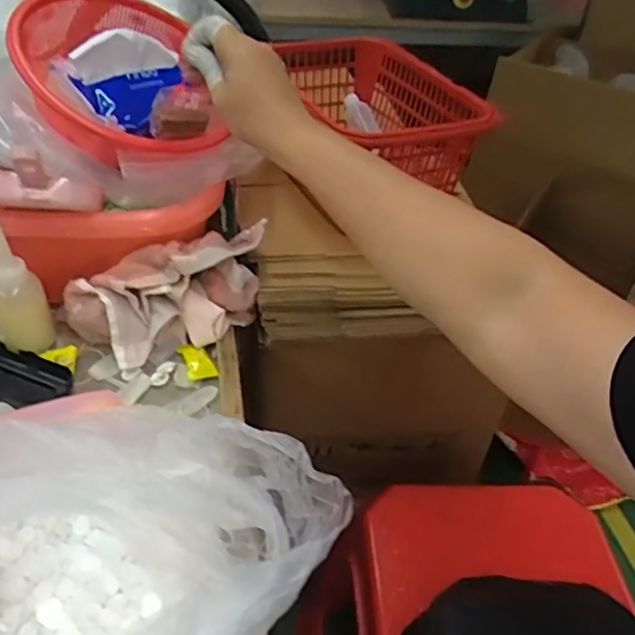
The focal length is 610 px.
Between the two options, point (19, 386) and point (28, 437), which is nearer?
point (28, 437)

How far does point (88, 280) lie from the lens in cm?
59.7

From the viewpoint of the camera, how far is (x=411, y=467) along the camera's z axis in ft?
2.721

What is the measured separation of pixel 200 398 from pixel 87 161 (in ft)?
0.862

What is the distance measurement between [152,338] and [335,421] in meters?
0.312

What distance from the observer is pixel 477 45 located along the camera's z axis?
60.67 inches

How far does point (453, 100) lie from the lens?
2.240ft

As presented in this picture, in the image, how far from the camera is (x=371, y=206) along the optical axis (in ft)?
1.396

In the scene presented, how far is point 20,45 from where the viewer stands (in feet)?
1.849

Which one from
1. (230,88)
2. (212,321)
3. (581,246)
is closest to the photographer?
(230,88)

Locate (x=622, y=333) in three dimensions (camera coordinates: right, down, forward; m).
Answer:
(0.162, 0.009, 0.327)

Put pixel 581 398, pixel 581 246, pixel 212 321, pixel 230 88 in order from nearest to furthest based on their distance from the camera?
pixel 581 398 < pixel 230 88 < pixel 212 321 < pixel 581 246

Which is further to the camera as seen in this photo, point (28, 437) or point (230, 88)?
point (230, 88)

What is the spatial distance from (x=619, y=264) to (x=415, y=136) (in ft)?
3.469

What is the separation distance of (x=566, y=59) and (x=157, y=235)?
1265 mm

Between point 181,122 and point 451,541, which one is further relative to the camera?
point 451,541

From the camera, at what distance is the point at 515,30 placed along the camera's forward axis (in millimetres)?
1494

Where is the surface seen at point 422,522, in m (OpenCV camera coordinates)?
(0.120, 0.234, 0.695)

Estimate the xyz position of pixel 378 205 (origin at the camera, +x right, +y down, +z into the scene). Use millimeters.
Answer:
(42, -78, 424)

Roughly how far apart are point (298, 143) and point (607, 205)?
112.0 cm

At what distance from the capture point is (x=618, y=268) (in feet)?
4.786

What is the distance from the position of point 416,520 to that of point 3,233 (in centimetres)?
52.8

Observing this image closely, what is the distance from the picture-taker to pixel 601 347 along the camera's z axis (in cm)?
32.8
